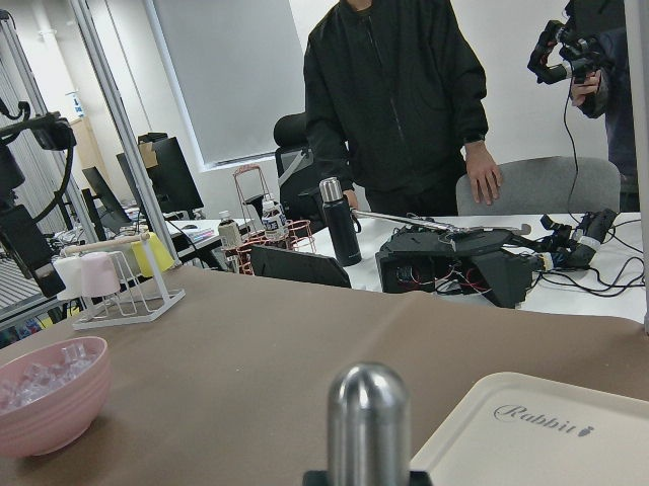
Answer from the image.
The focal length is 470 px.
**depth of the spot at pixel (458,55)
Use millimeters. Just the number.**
1471

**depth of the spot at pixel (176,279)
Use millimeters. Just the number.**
1227

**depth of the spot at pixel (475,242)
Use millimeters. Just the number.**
873

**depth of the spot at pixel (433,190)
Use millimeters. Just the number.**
1608

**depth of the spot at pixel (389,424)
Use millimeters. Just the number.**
108

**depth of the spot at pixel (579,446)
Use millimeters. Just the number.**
404

